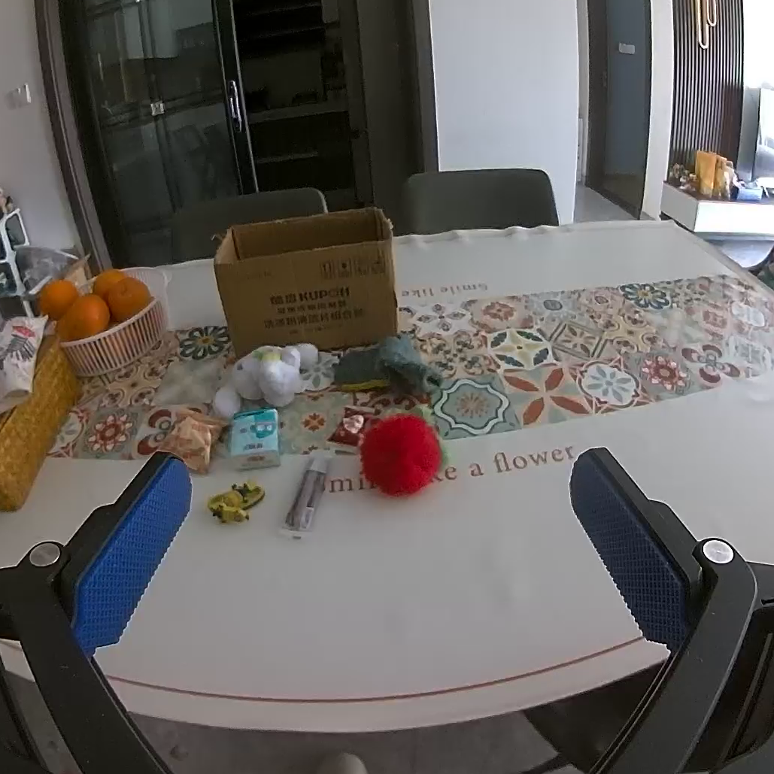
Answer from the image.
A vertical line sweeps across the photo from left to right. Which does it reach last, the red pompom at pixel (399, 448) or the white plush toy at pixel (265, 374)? the red pompom
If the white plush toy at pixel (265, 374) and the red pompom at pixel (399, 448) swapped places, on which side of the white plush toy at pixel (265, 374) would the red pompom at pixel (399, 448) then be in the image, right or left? left
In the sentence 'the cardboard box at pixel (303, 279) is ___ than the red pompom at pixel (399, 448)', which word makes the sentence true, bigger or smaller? bigger
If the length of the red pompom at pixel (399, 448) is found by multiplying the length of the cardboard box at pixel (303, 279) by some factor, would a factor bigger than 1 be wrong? yes
